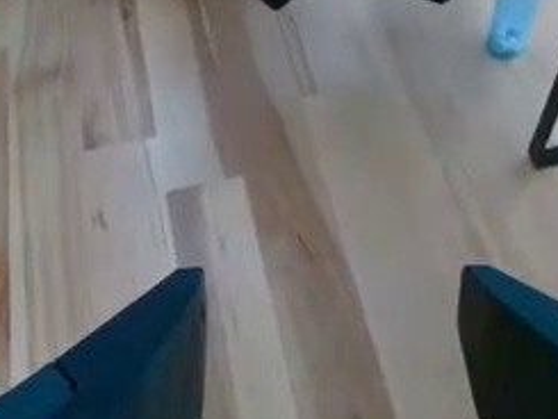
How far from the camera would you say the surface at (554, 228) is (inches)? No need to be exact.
15 in.

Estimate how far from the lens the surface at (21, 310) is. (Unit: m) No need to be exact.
0.38 m.

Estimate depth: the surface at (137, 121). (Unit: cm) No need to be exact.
44 cm.

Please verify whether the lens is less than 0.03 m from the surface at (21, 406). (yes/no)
No.

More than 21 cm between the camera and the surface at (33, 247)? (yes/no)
Yes.

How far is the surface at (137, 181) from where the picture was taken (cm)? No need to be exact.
42 cm.

